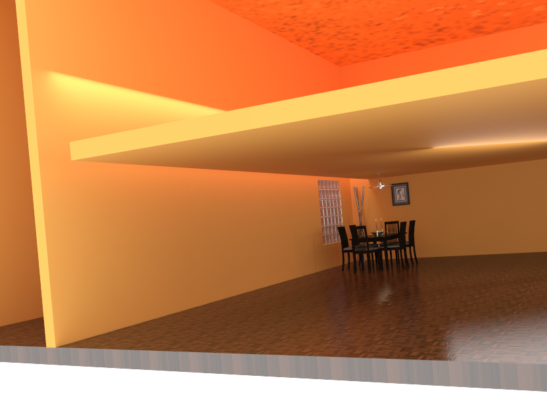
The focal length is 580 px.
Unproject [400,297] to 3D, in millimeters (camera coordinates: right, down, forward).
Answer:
(1454, 1069, 6638)

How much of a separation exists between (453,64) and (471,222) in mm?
3118

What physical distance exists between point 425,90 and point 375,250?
6383 mm

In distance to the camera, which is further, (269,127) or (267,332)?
(267,332)

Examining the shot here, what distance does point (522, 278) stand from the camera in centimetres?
731

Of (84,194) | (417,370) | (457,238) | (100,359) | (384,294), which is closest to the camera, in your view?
(417,370)

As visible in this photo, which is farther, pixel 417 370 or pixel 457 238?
pixel 457 238

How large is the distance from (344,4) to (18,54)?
4720 mm

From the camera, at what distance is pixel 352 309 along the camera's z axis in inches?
242

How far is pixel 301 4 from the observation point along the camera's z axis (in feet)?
28.9

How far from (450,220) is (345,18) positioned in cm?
454

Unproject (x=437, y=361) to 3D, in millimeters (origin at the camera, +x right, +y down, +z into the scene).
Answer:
(1078, 1030, 3778)

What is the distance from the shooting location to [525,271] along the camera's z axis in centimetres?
808

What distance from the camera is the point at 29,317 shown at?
25.0 feet

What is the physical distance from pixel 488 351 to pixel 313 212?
7002mm

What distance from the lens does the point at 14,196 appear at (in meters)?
7.62

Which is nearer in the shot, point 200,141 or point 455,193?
point 200,141

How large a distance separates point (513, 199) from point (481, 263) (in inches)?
81.8

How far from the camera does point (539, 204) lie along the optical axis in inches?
423

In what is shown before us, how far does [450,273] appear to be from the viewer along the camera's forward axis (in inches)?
338

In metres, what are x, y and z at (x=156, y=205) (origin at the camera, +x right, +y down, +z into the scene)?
(-1.38, 0.01, 6.96)

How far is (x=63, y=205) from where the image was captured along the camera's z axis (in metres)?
5.75

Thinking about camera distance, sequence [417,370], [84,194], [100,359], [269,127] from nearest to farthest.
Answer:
[417,370] → [269,127] → [100,359] → [84,194]
